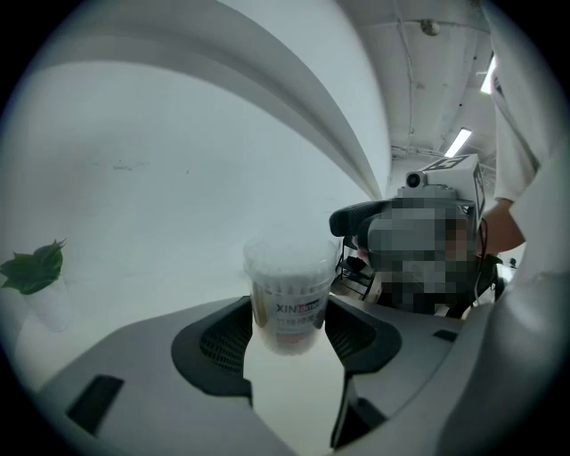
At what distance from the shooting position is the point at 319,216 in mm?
941

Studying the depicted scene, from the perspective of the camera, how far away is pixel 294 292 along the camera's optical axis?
0.061 metres

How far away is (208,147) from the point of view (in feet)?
1.091

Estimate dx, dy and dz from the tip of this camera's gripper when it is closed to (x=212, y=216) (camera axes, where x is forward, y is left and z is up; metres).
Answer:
(0.295, 0.249, 0.095)

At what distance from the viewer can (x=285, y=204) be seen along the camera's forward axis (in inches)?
25.53

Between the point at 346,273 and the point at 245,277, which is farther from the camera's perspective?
the point at 346,273

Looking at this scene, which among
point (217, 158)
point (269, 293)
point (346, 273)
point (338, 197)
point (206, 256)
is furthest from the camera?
point (346, 273)

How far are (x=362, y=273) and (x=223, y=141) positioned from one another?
5.549 ft

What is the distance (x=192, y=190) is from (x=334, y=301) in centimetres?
43.1

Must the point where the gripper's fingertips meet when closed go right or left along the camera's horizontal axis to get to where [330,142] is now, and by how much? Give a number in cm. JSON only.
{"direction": "right", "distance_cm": 29.7}

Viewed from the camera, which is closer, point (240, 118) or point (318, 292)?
point (318, 292)

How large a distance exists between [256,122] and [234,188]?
0.261m

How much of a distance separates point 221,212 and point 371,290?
2.133 m

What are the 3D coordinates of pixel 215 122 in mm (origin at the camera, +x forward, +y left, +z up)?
(316, 217, 326)

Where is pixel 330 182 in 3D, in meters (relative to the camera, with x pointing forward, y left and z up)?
(0.942, -0.330, 0.354)

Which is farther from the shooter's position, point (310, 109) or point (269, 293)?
point (310, 109)

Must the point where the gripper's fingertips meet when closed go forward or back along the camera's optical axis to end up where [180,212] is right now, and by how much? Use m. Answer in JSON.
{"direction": "forward", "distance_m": 0.218}

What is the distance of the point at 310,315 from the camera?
0.218ft

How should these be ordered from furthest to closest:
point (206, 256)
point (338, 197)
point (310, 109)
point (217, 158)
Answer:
point (338, 197), point (310, 109), point (206, 256), point (217, 158)

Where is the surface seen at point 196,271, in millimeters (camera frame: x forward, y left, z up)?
(359, 276, -128)

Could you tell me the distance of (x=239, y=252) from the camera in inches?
20.42

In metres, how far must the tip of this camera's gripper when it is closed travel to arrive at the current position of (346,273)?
2.209

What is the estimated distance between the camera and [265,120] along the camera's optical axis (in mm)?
434

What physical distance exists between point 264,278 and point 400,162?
5.355 m

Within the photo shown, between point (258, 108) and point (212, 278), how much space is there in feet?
1.989

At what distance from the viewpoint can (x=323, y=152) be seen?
779 mm

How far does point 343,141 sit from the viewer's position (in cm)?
82.5
